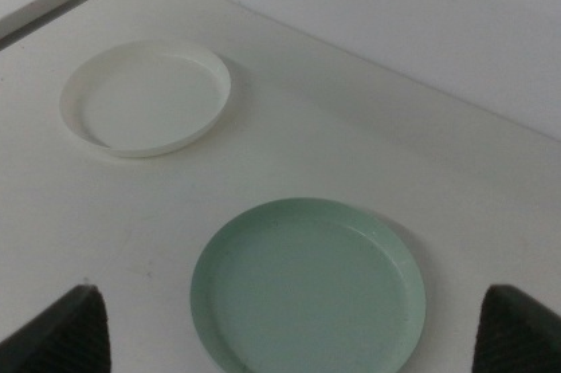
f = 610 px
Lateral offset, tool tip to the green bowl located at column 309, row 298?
It's 3.2 cm right.
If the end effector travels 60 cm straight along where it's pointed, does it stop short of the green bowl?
no
